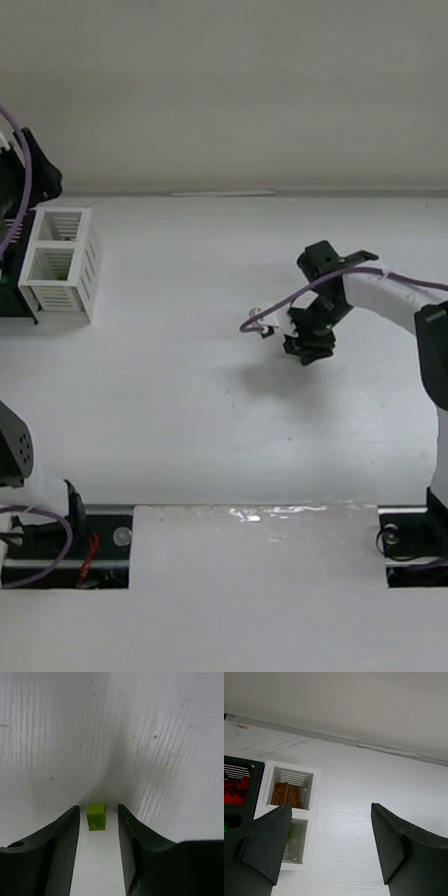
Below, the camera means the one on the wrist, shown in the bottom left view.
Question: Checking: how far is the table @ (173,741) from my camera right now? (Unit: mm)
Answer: approx. 129 mm

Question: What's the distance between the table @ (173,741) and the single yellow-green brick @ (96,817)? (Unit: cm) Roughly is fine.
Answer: approx. 8 cm

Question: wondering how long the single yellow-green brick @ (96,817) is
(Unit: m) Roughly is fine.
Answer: approx. 0.02 m

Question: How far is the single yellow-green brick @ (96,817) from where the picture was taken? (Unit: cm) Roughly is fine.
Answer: approx. 14 cm

